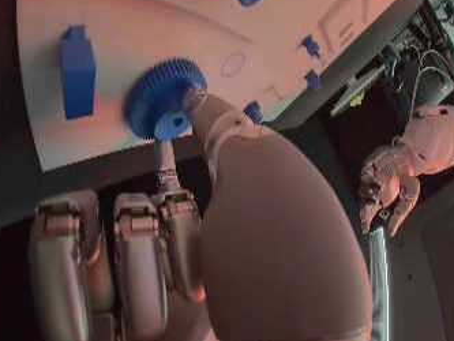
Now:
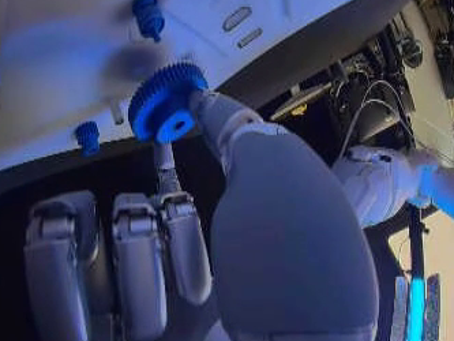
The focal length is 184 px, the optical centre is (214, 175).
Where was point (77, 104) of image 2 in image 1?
[261, 83]
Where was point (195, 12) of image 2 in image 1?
[332, 29]
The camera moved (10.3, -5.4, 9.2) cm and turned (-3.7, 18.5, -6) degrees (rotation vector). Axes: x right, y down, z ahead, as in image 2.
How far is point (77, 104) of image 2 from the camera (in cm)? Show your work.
Match in image 1: (261, 83)
Lens distortion: too large to triangulate
Estimated depth: about 11.2 cm
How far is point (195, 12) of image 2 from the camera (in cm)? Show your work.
Match in image 1: (332, 29)
Lens distortion: too large to triangulate
Estimated depth: about 9.4 cm
